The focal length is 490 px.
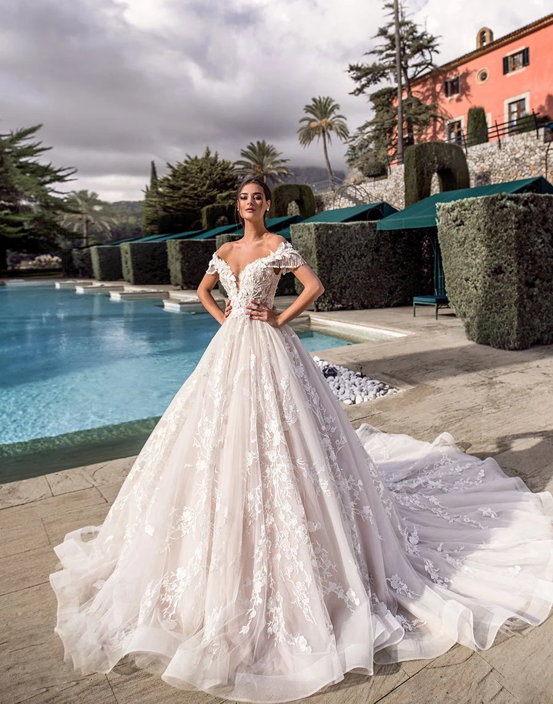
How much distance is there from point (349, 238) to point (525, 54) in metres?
22.5

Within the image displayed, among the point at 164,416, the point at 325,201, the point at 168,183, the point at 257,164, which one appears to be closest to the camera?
the point at 164,416

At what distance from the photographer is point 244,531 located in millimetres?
2080

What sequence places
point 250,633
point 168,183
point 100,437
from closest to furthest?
point 250,633 < point 100,437 < point 168,183

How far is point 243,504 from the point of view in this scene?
6.86ft

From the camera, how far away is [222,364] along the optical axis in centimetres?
230

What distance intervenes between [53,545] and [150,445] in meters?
0.94

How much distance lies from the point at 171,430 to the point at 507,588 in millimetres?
1732

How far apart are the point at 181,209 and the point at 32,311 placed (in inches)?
921

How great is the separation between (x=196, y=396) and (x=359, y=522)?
97 centimetres

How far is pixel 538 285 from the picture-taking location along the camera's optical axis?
7.35 metres

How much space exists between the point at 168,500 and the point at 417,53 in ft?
125

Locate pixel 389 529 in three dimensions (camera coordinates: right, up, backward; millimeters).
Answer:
(539, -845, -2307)

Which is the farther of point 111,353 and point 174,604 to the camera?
point 111,353

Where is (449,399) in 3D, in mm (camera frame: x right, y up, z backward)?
(1860, -512, -5219)

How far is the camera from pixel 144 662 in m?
1.89

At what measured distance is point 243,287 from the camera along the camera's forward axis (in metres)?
2.40

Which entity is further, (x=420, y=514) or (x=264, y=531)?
(x=420, y=514)

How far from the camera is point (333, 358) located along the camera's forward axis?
24.0ft

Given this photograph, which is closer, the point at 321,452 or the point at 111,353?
the point at 321,452

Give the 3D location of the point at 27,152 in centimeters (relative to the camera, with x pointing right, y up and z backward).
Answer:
(-2166, 1738, -4219)

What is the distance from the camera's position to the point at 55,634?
6.76ft

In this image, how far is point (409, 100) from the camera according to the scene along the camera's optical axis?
1292 inches
